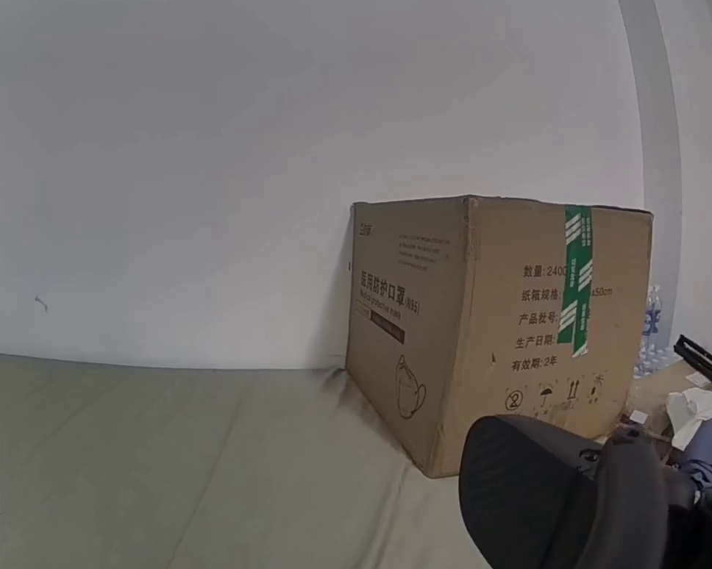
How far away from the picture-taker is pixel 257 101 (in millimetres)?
1102

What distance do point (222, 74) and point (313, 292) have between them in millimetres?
699

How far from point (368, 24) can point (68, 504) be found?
56.28 inches

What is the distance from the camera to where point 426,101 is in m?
1.26

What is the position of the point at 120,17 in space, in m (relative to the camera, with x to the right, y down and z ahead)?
(-0.654, -0.798, 0.922)

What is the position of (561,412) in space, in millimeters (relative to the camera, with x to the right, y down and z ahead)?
(435, 263, 802)

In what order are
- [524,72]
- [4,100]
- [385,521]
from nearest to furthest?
[385,521] → [4,100] → [524,72]

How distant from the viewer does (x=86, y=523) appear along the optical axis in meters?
0.45

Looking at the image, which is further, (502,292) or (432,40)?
(432,40)

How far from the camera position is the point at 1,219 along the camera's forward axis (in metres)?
0.90

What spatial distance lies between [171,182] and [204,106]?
0.24 metres

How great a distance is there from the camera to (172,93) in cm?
101.9

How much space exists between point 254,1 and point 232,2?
0.07 metres

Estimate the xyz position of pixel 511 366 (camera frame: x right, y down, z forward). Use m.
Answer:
(0.285, 0.148, 0.736)

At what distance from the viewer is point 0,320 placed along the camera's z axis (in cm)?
94.3

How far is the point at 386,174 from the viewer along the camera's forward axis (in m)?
1.26

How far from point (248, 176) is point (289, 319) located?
1.427ft

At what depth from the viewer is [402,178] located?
1.27 meters

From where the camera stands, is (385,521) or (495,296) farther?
(495,296)

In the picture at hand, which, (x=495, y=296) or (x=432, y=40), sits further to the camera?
(x=432, y=40)

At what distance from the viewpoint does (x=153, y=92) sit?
3.282 feet

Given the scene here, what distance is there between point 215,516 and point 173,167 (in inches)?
35.69

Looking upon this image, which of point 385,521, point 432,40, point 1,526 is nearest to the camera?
point 1,526
